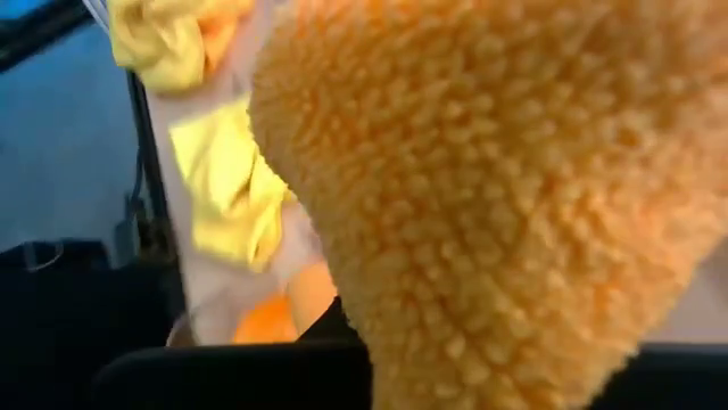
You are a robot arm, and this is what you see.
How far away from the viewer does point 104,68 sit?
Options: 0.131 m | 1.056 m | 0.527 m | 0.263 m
0.527 m
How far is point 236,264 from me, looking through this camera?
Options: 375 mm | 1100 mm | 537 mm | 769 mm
375 mm
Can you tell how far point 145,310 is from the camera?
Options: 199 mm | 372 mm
372 mm
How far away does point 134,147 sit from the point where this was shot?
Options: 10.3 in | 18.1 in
18.1 in
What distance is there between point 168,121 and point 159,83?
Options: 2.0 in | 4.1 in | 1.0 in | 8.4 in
2.0 in
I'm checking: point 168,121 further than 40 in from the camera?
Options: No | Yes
No
